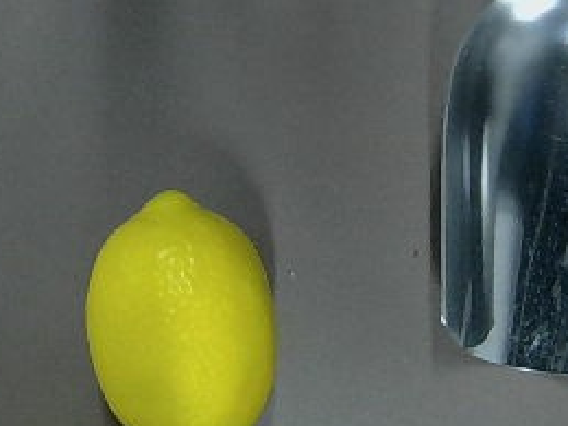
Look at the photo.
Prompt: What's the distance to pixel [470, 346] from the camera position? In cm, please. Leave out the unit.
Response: 37.9

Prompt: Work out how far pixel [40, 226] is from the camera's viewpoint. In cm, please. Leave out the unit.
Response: 38.3

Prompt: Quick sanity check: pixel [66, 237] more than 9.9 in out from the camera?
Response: yes

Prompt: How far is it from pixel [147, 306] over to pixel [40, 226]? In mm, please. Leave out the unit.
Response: 80

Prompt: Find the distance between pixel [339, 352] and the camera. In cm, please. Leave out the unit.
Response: 38.6

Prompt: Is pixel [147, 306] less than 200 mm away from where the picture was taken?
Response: no

